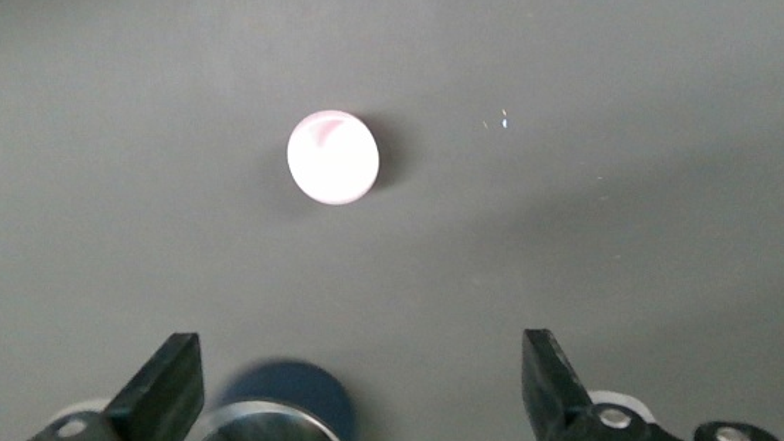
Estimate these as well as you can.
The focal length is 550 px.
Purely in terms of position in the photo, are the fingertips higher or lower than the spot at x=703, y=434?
higher
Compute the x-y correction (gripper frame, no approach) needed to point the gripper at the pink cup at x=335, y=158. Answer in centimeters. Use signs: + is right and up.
(-4.8, 3.3)
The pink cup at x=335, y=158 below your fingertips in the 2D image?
no
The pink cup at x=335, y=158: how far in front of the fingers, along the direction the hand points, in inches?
13.5
